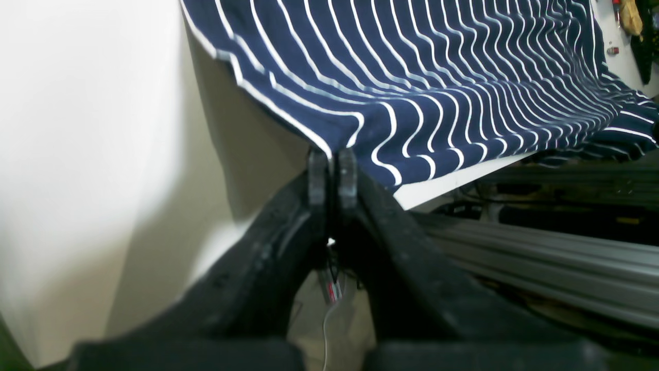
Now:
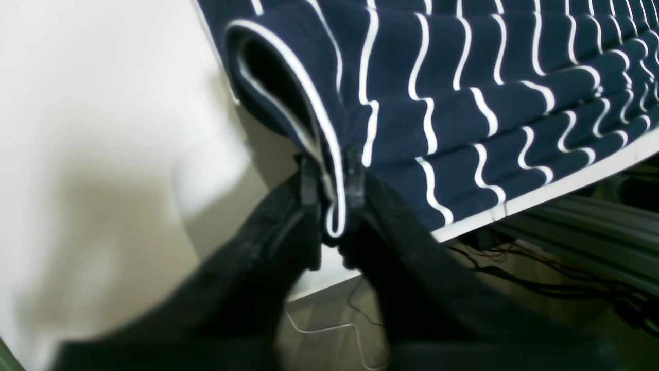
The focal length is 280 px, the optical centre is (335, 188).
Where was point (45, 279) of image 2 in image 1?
[38, 274]
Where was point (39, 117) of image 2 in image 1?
[49, 152]
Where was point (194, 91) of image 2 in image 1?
[167, 135]
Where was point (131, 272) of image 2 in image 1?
[111, 265]
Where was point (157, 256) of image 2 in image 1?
[134, 251]
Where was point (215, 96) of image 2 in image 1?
[182, 138]
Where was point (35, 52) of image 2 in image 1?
[50, 108]
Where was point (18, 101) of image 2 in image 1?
[33, 140]
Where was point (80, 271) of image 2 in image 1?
[69, 266]
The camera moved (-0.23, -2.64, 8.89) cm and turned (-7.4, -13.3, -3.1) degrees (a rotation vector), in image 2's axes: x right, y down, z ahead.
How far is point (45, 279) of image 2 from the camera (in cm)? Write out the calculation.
Match in image 1: (38, 274)
Lens distortion: too large to triangulate
Depth ≈ 14.5 cm
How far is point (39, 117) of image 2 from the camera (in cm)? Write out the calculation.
Match in image 1: (49, 152)
Lens distortion: small
Corrected for the turn = (49, 152) rotated by (7.4, 13.3, 3.1) degrees = (156, 112)
Disparity in x = 156 − 39 = 117 px
Pixels from centre = 156 − 335 = -179 px
Depth = (focal length × move right − pixels from centre × move ahead) / disparity = (280 × (-0.23) − (-179) × 8.89) / 117 = (-64.4 − (-1591.31)) / 117 = 1526.91 / 117 = 13.1 cm
